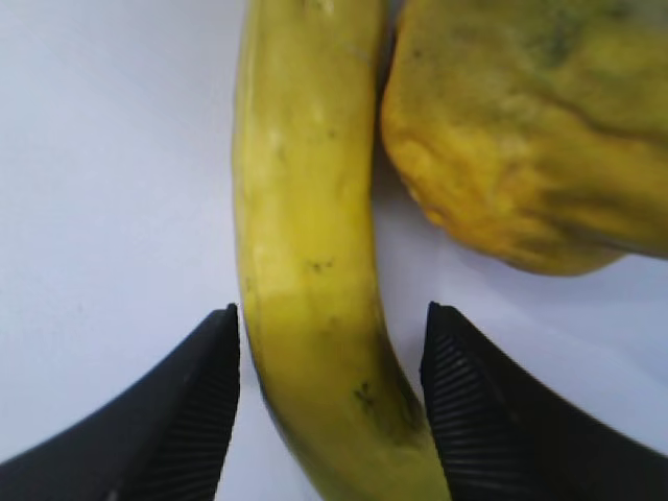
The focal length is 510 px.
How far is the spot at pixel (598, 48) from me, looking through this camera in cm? About 8.1 centimetres
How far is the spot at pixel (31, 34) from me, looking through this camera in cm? About 13.6 centimetres
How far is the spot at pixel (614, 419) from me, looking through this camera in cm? About 17.2 centimetres
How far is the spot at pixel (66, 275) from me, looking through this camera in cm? About 14.0 centimetres
